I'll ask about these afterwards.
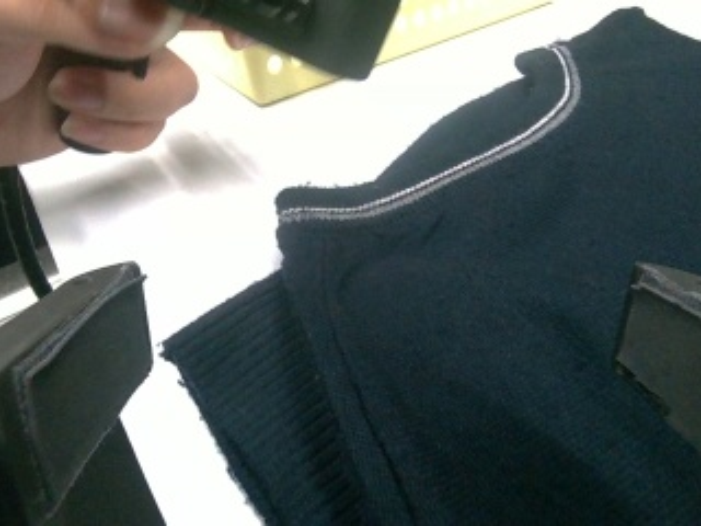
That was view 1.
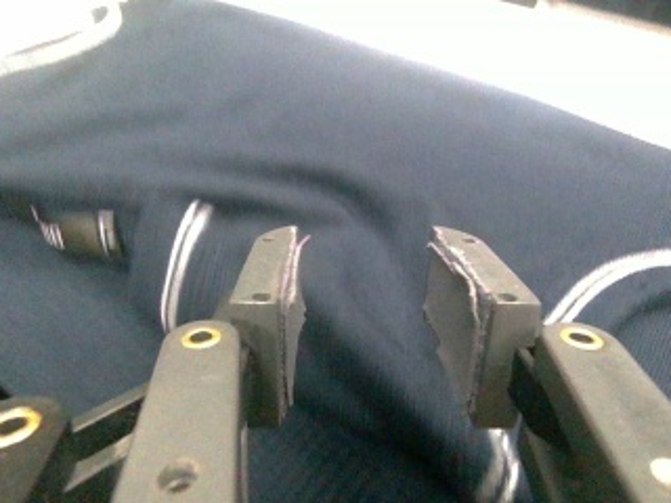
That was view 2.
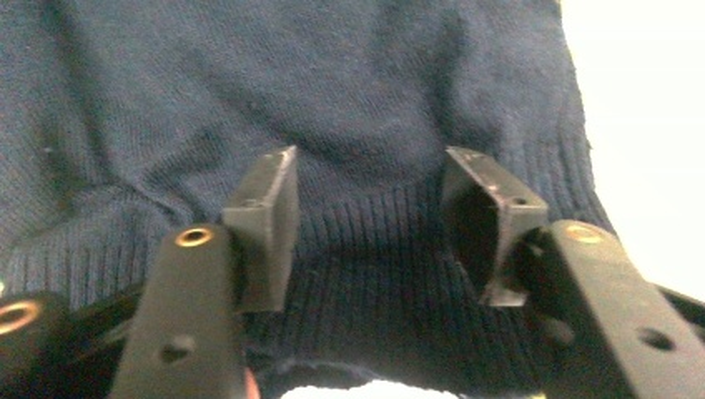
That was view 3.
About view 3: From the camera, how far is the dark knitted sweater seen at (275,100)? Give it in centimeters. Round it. It's about 12cm away.
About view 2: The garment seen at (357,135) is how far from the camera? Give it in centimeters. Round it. Roughly 26cm from the viewpoint.
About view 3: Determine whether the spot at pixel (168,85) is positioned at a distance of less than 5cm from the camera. No
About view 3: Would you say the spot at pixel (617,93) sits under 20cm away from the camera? Yes
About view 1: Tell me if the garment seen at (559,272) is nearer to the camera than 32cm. Yes
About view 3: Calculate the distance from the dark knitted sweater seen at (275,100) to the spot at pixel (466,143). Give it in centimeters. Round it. 7cm or so.
